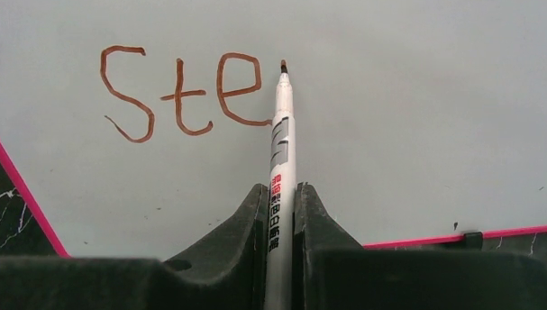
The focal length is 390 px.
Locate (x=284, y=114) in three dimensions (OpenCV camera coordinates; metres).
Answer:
(0.005, -0.017, 0.164)

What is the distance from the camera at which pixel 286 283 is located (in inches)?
3.93

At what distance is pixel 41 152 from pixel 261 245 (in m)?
0.180

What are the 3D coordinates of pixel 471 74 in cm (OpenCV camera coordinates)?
(10.7, -4.3, 20.1)

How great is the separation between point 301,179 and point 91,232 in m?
0.144

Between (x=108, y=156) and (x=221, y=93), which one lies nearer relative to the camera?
(x=221, y=93)

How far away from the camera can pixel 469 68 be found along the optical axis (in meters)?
0.199

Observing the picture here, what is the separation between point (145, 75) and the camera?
0.202m

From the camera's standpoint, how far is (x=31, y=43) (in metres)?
0.193

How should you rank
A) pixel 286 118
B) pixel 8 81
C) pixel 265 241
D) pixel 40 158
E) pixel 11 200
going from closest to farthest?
pixel 265 241 → pixel 286 118 → pixel 8 81 → pixel 40 158 → pixel 11 200

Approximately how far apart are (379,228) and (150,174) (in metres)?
0.155

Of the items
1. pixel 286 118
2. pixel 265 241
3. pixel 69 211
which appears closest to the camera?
pixel 265 241

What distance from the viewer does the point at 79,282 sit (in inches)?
1.33

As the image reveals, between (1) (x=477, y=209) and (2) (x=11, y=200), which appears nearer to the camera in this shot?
(1) (x=477, y=209)

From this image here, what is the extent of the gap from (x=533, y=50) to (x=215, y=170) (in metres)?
0.189

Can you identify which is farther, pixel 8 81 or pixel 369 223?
pixel 369 223

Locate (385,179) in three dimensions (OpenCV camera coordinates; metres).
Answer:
(0.071, 0.016, 0.243)

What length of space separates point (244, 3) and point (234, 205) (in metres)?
0.127

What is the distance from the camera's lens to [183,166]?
0.237 metres

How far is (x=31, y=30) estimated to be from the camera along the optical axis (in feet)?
0.622

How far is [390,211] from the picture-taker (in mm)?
258

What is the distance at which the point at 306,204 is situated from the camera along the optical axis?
11.6 centimetres

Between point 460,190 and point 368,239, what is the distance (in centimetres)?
7.1
